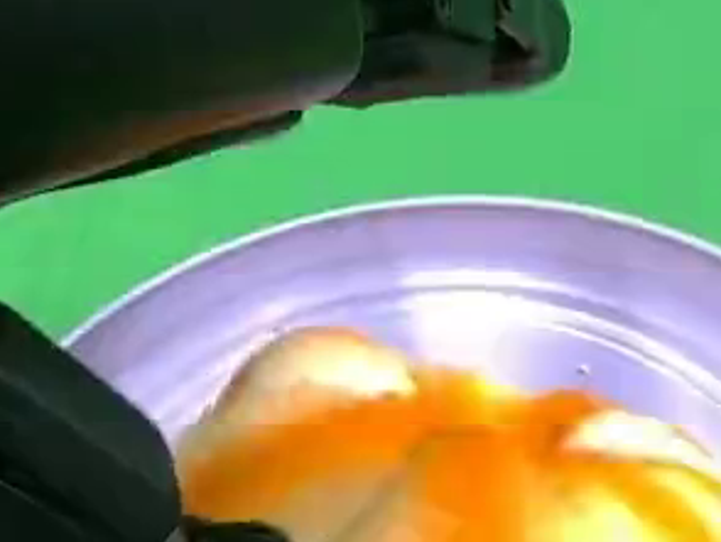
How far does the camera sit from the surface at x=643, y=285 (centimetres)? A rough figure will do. The surface at x=643, y=285 sits about 24 cm away.
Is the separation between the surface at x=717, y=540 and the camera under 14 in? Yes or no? Yes
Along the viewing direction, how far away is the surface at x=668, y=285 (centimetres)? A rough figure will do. I'd say 23 cm.
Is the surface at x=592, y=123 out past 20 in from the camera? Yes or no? No
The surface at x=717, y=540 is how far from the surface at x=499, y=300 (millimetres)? Best guess: 101 mm.
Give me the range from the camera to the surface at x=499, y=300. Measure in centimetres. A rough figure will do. Estimated at 25 cm.
